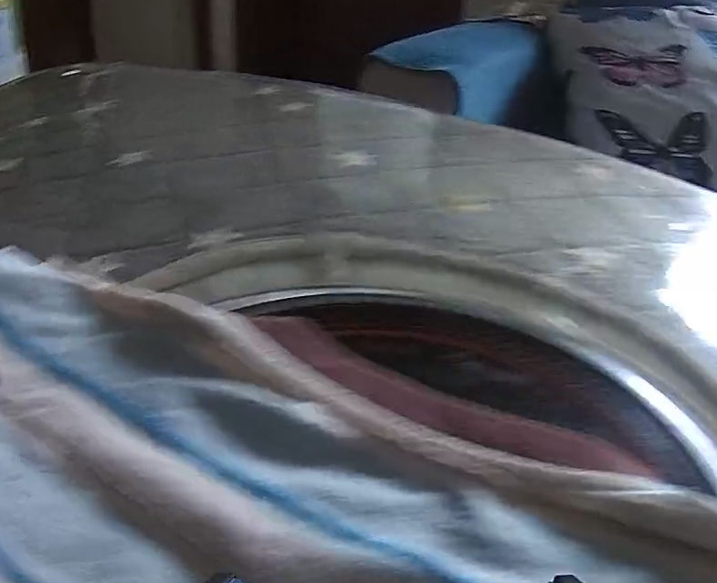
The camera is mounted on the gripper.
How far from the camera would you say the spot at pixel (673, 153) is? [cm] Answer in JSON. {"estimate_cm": 119.3}
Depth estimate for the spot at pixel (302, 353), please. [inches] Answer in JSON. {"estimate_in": 8.9}
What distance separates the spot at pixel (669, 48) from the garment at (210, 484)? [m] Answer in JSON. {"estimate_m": 1.388}
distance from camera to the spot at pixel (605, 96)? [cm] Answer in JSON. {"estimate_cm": 126.6}
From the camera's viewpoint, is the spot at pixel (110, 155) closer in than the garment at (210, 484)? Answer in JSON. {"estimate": false}
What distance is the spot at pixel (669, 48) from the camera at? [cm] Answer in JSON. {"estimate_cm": 124.8}
